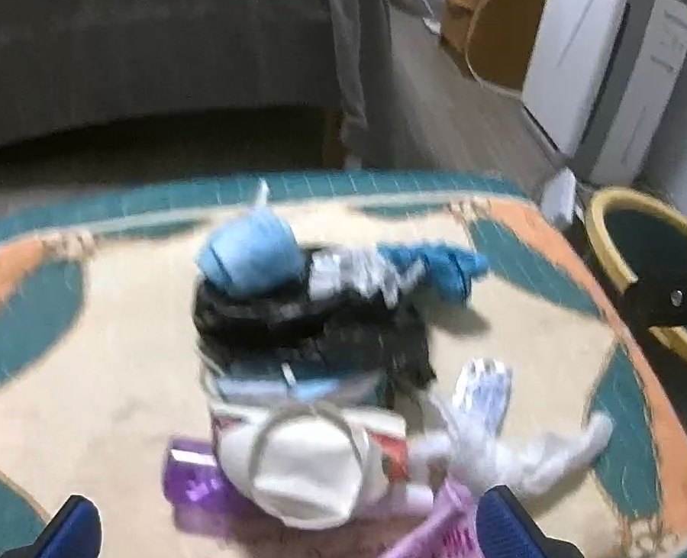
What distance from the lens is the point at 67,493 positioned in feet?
0.62

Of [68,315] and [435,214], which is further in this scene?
[435,214]

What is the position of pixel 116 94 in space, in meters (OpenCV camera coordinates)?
(-0.385, -0.346, 0.721)

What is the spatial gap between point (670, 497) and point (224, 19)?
797mm

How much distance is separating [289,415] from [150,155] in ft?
2.75

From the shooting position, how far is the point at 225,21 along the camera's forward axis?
25.90 inches

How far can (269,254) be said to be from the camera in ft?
0.84

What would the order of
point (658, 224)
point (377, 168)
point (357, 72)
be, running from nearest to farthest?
point (658, 224), point (357, 72), point (377, 168)

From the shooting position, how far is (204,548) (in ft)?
0.60

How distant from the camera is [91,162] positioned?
83.6 centimetres

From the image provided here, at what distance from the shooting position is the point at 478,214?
40.0cm

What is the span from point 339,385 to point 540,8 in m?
1.64

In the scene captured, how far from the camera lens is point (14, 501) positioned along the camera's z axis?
17.6 cm

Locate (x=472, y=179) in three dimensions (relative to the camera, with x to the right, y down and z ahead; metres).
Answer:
(0.123, -0.099, 0.435)

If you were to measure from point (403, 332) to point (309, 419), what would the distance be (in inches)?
3.73

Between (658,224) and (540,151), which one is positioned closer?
(658,224)

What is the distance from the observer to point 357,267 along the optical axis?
28.3 cm

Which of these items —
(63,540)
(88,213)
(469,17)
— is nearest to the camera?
(63,540)

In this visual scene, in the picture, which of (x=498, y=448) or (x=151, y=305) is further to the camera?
(x=151, y=305)

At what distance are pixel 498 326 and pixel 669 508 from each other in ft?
0.56

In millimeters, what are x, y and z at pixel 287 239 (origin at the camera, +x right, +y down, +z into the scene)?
(-31, -23, 263)

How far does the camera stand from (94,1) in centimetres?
61.4

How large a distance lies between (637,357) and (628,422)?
66 mm
